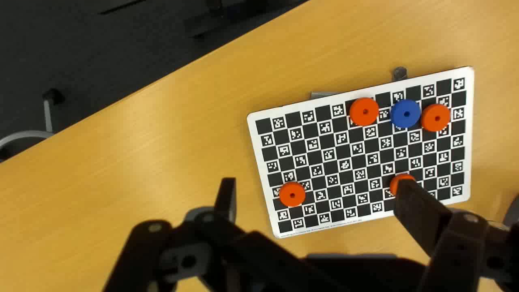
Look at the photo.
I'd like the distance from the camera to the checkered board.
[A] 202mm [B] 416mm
[B]
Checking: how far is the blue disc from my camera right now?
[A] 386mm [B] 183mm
[A]
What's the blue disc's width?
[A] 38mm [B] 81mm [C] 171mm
[A]
